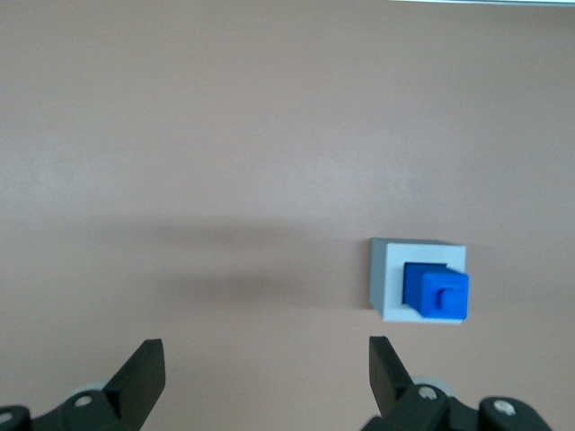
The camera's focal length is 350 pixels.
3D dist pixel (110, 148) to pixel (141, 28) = 170 millimetres
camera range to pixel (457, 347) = 479 millimetres
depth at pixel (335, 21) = 467 millimetres
